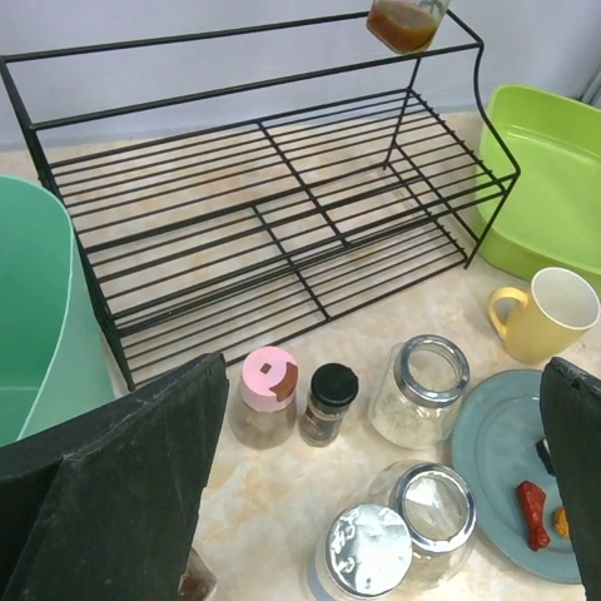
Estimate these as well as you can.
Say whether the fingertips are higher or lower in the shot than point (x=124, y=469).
higher
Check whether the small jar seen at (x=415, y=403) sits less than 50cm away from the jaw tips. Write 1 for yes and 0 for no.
1
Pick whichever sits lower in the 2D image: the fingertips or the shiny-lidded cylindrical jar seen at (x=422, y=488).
the shiny-lidded cylindrical jar seen at (x=422, y=488)
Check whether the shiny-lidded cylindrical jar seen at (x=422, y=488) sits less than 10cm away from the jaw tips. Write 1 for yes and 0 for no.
0
